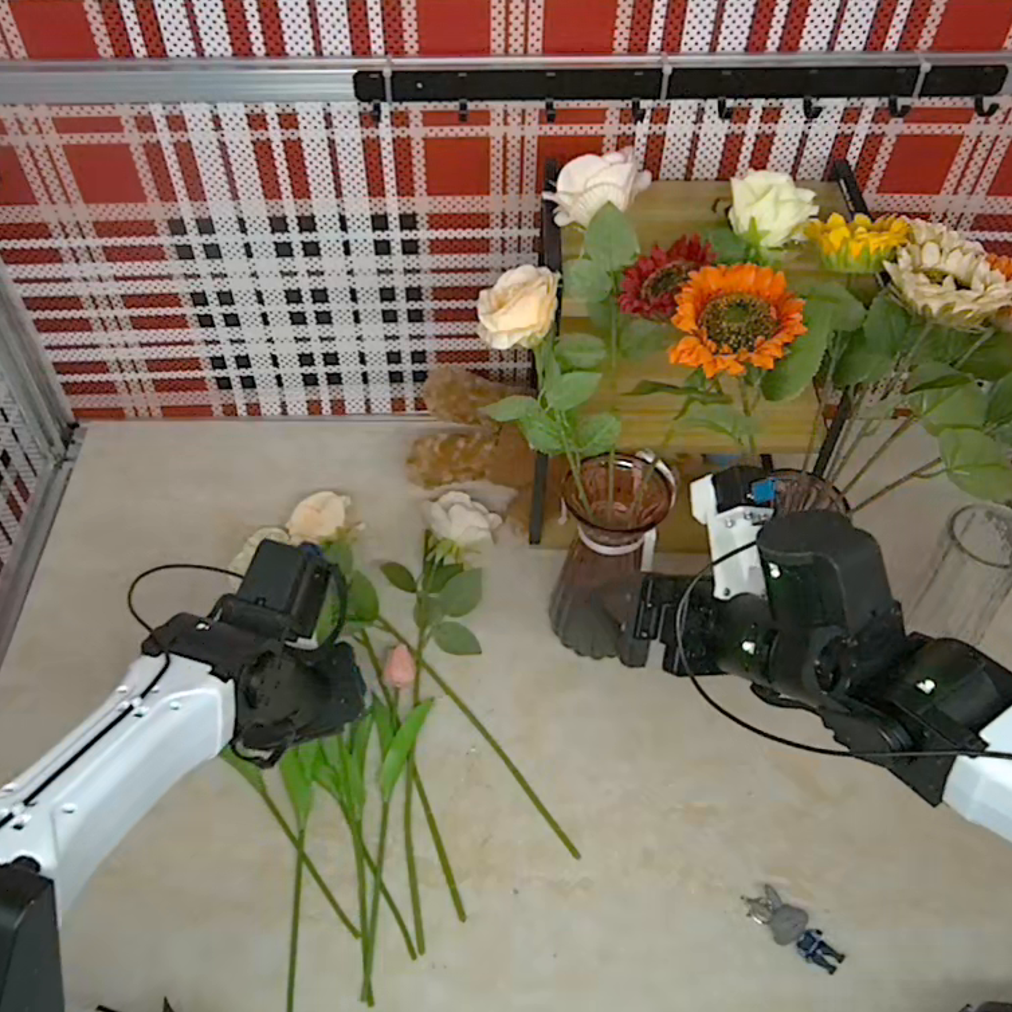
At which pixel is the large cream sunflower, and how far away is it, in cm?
(941, 269), 75.6 cm
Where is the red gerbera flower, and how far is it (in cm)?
(648, 279), 79.0 cm
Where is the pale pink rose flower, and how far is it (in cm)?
(599, 189), 79.6 cm
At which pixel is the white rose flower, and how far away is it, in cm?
(771, 208), 80.1 cm
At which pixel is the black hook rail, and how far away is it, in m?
(442, 85), 0.902 m
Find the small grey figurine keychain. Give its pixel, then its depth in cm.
(787, 922), 83.5 cm
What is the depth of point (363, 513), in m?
1.15
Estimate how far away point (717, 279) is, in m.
0.73
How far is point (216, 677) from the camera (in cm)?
59.6
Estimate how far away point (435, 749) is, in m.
0.96
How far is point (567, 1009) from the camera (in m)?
0.82
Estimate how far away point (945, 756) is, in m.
0.52
